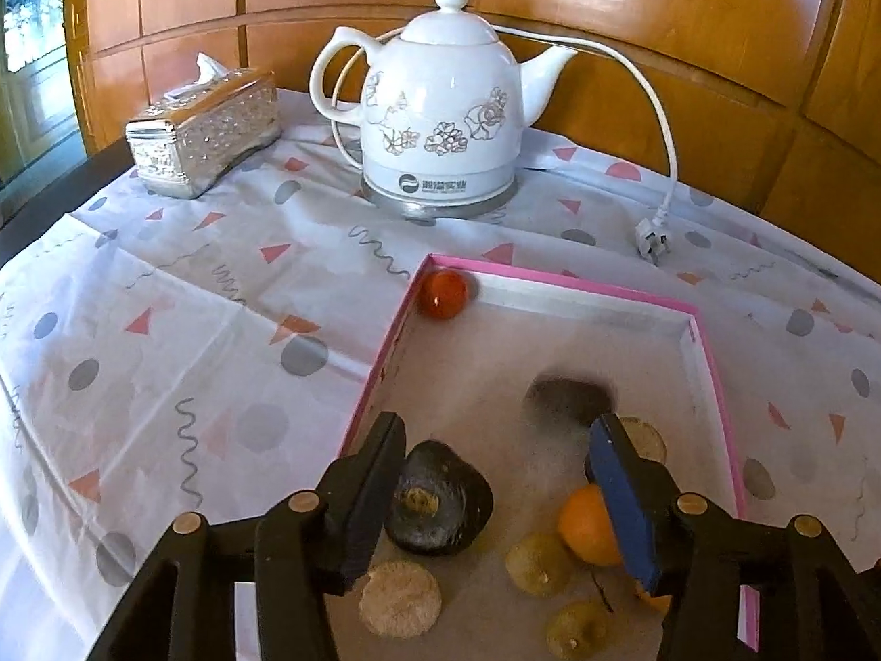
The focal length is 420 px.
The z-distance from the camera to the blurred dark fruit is 22.8 cm.
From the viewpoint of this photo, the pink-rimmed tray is 24.3 cm away.
